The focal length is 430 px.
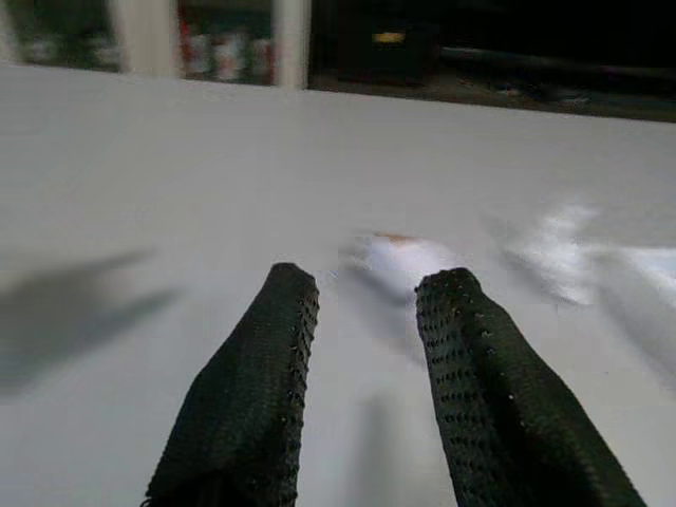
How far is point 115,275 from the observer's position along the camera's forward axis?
10.33 inches

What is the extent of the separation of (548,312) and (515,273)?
3.5 cm

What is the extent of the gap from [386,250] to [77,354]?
0.575 ft

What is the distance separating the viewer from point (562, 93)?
1022 mm

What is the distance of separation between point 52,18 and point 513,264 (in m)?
1.15

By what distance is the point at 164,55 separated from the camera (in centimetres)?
98.2

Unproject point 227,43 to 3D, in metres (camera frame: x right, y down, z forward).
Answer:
(-0.255, -0.465, 0.987)

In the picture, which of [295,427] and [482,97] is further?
[482,97]

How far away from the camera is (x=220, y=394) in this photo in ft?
0.20

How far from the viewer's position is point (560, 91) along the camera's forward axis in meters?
1.03

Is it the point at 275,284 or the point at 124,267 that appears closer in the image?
the point at 275,284

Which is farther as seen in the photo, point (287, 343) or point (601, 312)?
point (601, 312)

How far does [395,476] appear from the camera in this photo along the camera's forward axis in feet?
0.55

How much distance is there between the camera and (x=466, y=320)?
7.5cm

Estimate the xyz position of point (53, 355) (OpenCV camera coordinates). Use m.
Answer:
(-0.139, 0.053, 0.209)

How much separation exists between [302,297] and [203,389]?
0.03m

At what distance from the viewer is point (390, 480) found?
0.17 metres

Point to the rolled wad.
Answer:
(401, 257)
